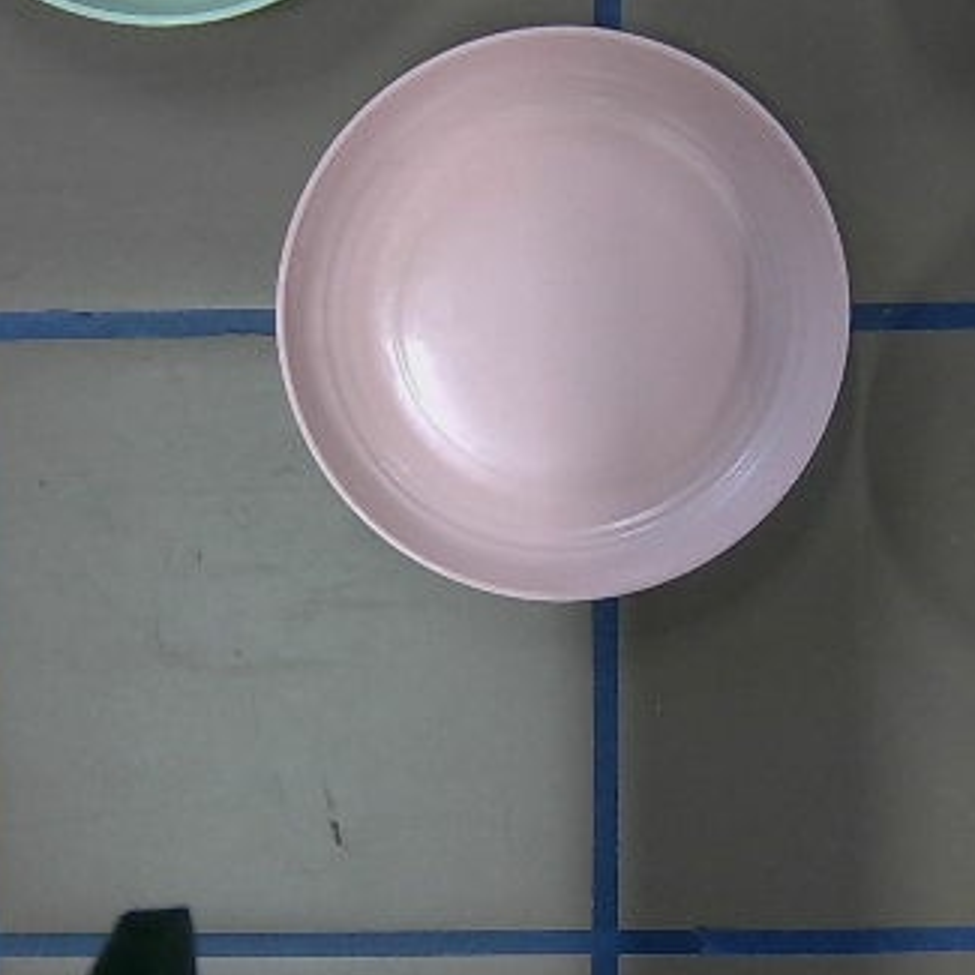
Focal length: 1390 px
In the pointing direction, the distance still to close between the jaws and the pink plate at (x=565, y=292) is 36.0 cm.
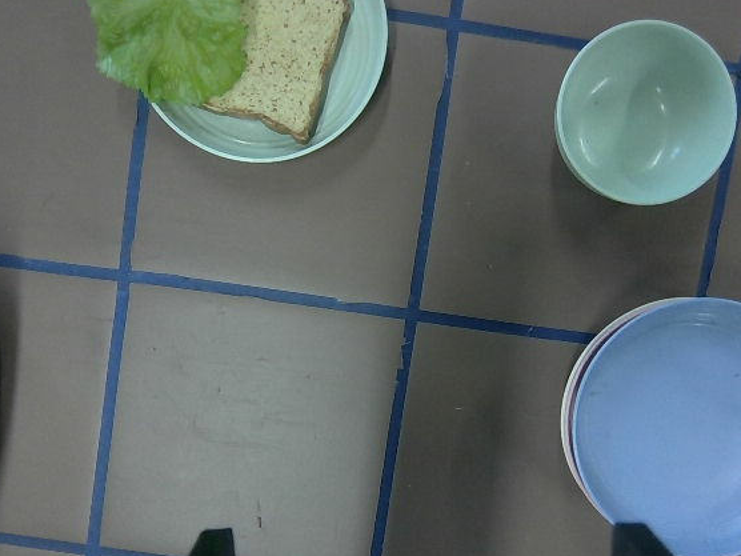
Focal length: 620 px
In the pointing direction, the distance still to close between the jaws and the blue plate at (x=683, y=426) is 36.0 cm.
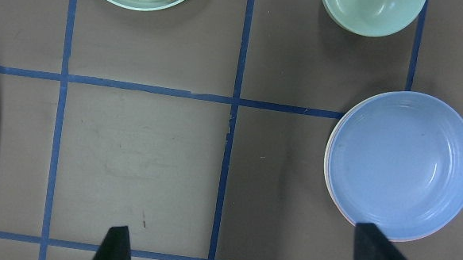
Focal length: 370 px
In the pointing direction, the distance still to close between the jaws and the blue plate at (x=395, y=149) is 35.9 cm.
